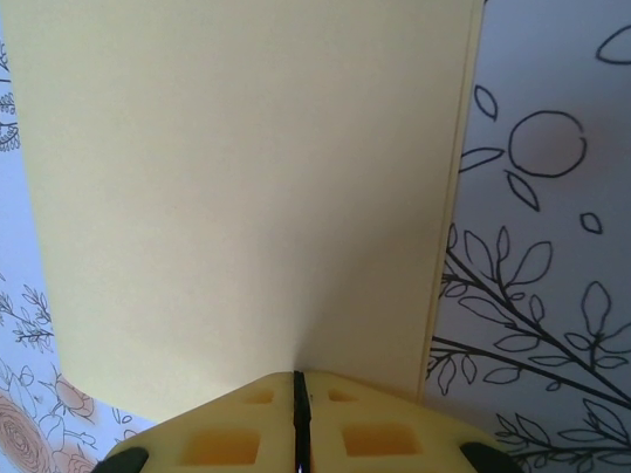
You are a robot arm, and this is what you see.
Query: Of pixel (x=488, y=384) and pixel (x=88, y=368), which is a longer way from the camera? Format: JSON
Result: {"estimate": "pixel (x=88, y=368)"}
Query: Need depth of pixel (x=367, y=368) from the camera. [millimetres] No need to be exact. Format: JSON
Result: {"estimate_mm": 84}
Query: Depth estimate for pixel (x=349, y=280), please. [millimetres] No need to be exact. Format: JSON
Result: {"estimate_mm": 80}
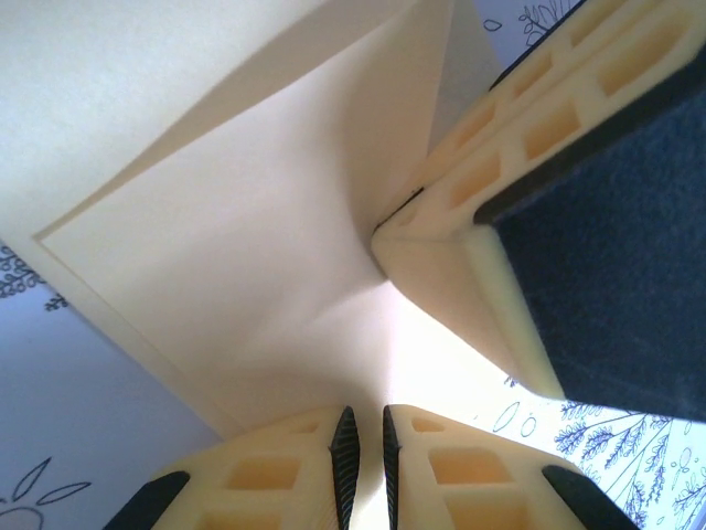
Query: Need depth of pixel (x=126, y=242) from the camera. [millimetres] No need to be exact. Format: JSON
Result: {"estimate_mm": 68}
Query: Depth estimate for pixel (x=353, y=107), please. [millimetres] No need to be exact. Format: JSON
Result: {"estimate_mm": 84}
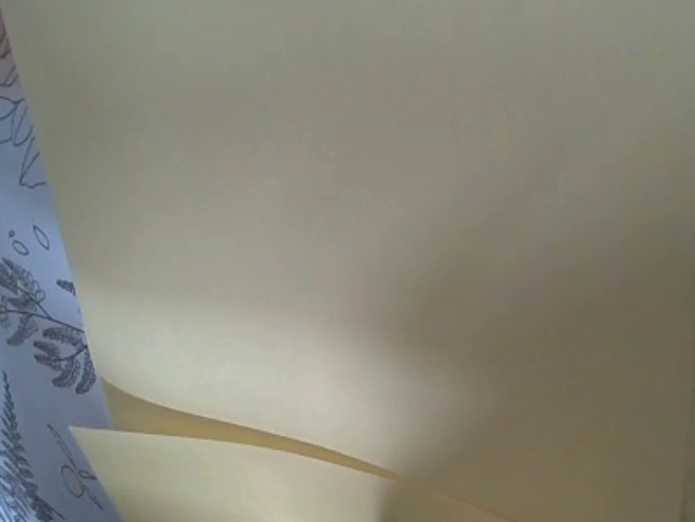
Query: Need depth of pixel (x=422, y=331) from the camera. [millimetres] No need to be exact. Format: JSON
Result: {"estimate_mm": 78}
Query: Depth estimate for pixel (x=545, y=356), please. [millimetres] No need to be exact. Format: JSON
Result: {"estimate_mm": 69}
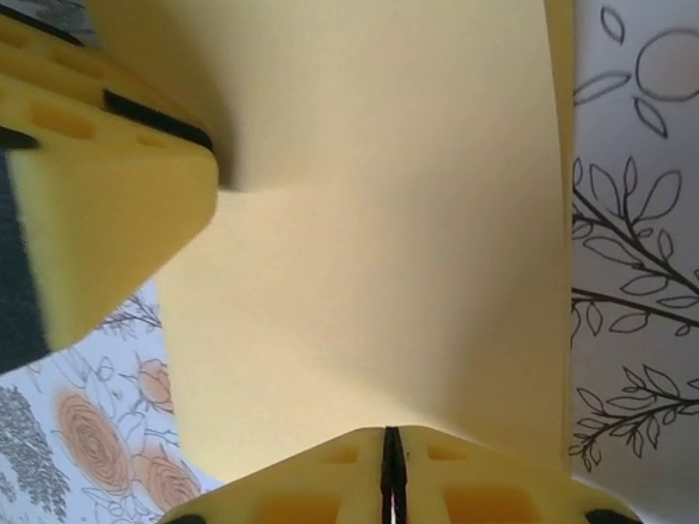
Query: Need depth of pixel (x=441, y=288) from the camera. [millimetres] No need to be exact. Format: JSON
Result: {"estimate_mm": 95}
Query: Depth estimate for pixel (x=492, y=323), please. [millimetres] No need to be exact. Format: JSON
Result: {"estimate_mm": 91}
